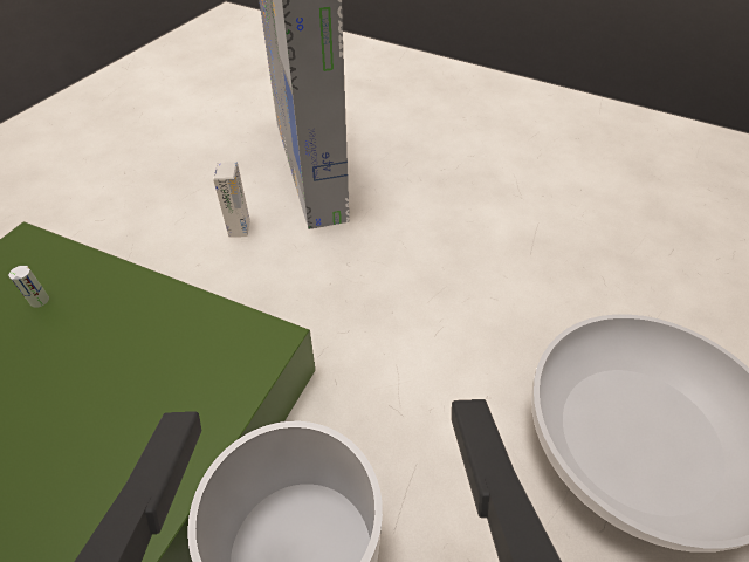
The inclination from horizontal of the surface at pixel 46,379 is 0°.
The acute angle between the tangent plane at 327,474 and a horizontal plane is 89°.
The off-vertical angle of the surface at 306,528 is 90°.
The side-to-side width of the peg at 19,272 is 1.0 centimeters.
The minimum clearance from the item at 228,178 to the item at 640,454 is 21.6 centimeters.
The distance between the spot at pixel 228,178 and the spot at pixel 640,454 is 28.6 centimeters.
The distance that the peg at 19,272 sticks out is 2.3 centimeters.
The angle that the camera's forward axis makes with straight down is 42°.
